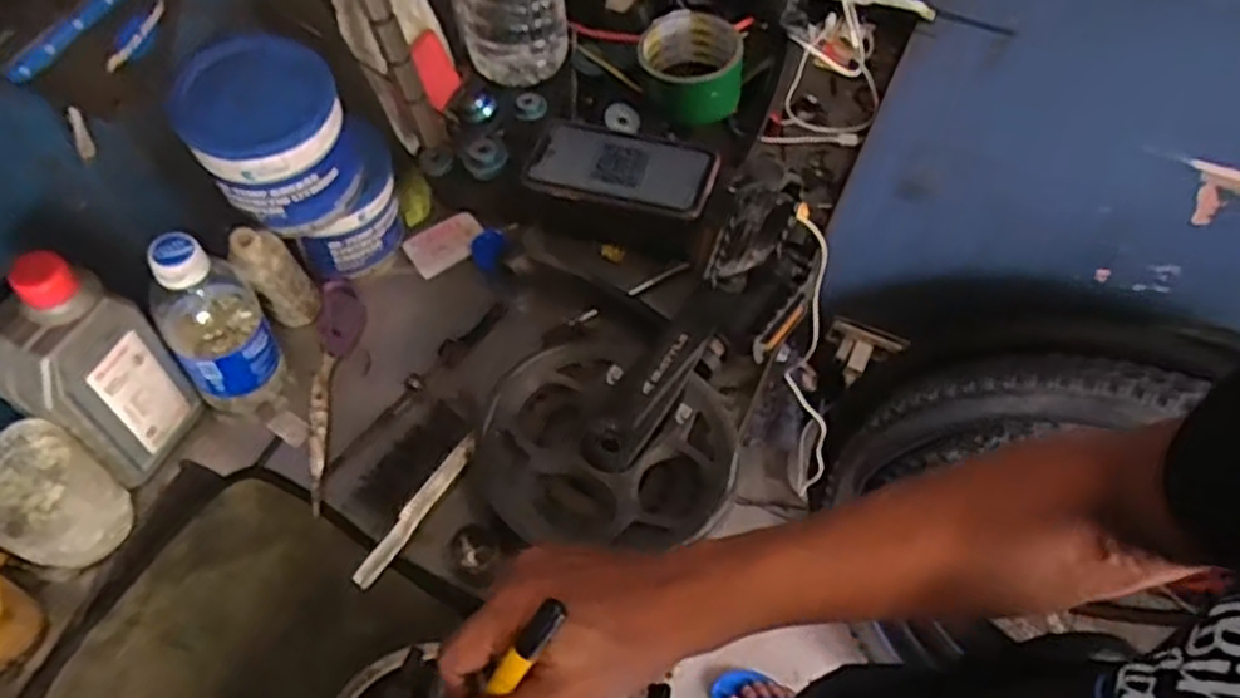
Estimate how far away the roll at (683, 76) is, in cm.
72.6
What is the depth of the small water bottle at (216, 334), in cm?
58.8
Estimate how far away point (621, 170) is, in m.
0.697
